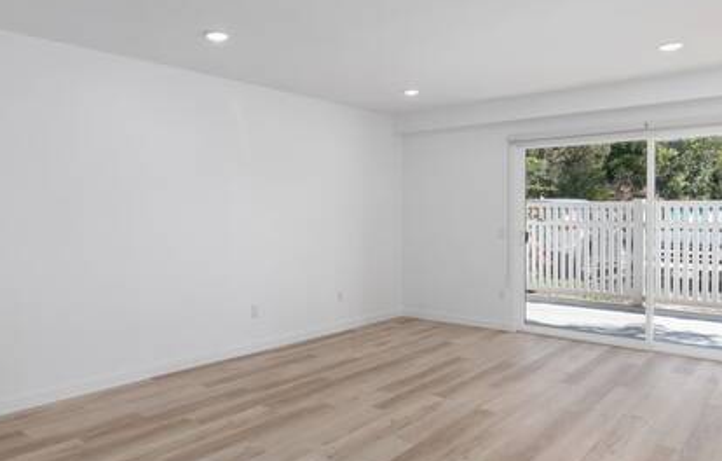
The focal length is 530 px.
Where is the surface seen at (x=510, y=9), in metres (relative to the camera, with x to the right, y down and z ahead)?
(0.85, -1.27, 3.08)

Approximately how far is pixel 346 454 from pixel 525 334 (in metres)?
3.39

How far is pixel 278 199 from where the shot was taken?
202 inches

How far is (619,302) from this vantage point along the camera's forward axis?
739 cm

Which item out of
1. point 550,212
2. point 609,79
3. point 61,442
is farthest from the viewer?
point 550,212

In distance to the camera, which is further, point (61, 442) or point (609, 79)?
point (609, 79)

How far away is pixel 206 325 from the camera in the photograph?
4.48 meters

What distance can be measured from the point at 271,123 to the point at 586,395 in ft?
11.3

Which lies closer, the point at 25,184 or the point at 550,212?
the point at 25,184

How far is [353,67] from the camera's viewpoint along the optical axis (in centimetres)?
428

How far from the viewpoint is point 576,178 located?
9.54 meters

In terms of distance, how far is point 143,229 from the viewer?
13.1ft

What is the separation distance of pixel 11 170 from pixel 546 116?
4.71 meters

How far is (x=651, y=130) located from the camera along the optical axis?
16.5 ft

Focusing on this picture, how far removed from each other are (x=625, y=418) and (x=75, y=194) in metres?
3.89

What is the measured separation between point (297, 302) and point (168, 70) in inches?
99.4

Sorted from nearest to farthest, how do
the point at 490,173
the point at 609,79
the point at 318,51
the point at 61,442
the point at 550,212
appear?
the point at 61,442 → the point at 318,51 → the point at 609,79 → the point at 490,173 → the point at 550,212

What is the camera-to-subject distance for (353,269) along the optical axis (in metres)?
6.03

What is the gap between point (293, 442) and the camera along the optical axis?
2.96 m

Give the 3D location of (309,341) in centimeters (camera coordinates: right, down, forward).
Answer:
(-53, 110, 534)

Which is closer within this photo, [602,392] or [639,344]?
[602,392]

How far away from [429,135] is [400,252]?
149 centimetres

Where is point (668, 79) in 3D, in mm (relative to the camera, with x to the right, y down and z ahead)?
(2624, -1307, 4734)
